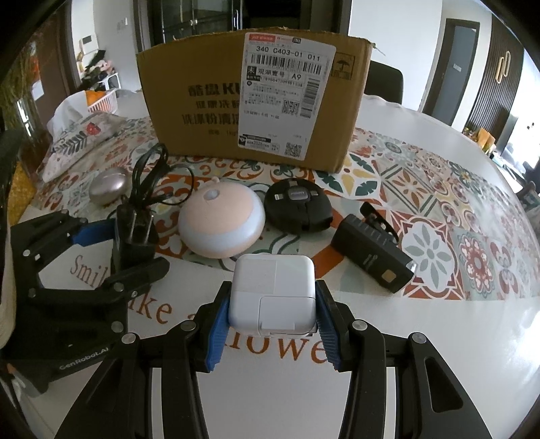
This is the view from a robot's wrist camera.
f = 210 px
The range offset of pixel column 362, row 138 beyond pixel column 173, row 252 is 4.9 in.
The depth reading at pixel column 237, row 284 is 4.1 in.
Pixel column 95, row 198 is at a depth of 7.2 in.
